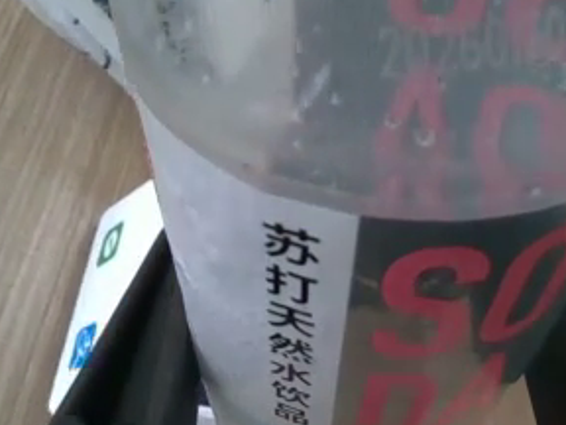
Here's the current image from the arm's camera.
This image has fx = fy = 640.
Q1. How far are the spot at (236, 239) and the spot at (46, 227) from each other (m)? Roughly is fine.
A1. It comes to 0.23 m.

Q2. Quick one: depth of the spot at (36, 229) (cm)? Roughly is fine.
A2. Maybe 28 cm.

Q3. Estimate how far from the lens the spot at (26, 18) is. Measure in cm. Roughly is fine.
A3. The spot at (26, 18) sits about 31 cm away.

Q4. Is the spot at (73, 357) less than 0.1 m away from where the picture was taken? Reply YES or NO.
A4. NO.

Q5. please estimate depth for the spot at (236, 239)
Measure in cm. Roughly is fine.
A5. Approximately 7 cm.

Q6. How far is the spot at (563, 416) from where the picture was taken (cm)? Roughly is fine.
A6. I'd estimate 9 cm.

